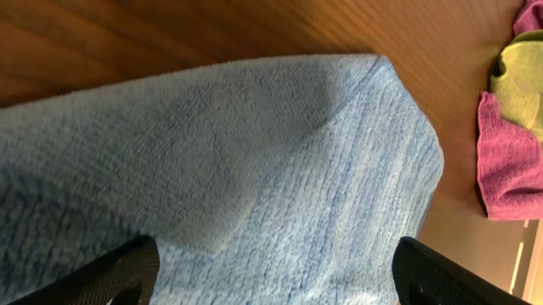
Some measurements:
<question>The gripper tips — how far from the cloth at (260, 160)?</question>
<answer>around 1.8 inches</answer>
